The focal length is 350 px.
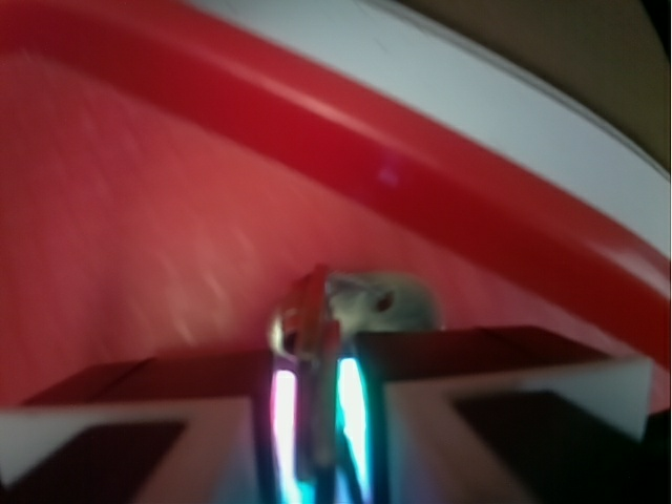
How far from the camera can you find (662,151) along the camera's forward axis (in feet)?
0.34

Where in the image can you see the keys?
[363,305]
